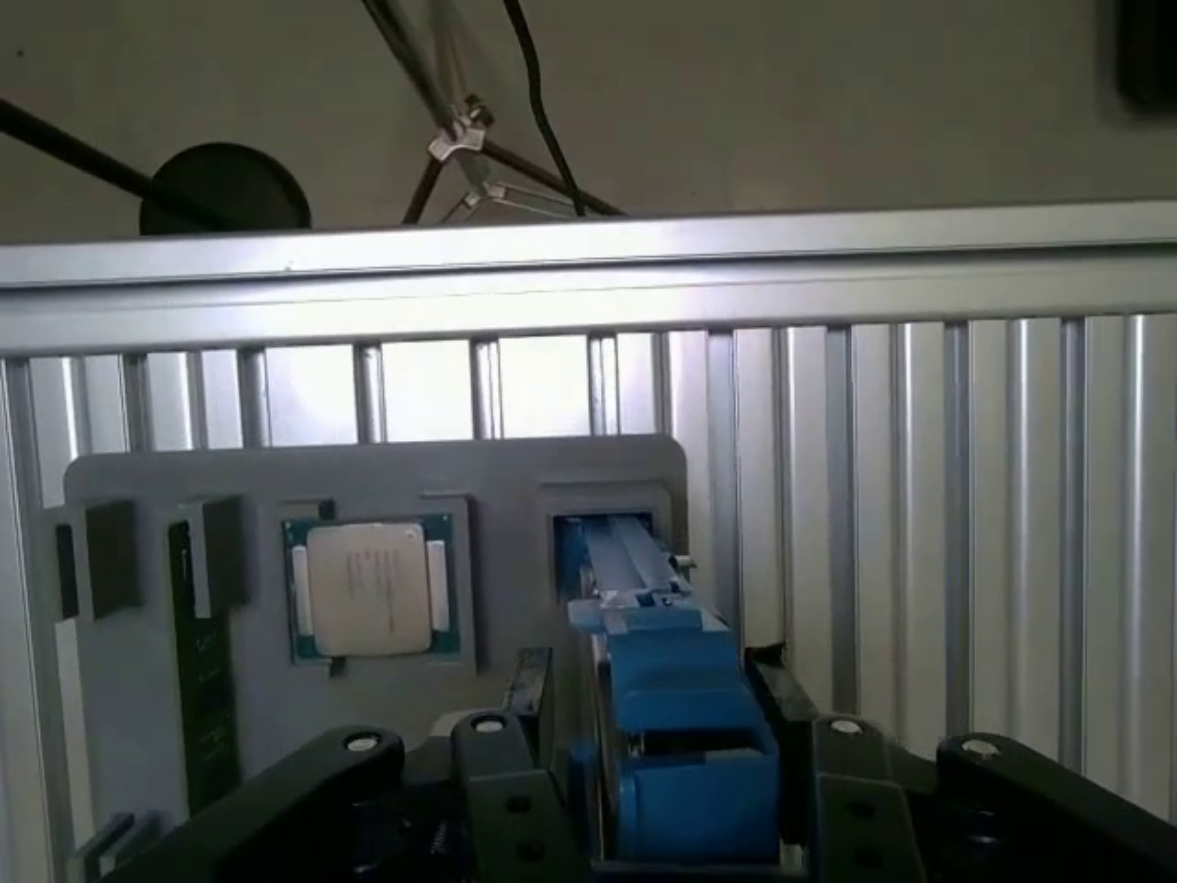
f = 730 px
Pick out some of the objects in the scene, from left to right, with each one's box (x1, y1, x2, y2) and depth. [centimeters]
1. gray plastic tray: [46, 436, 688, 824], 24.2 cm
2. green memory module: [167, 522, 241, 815], 22.9 cm
3. cpu processor: [283, 515, 458, 660], 22.9 cm

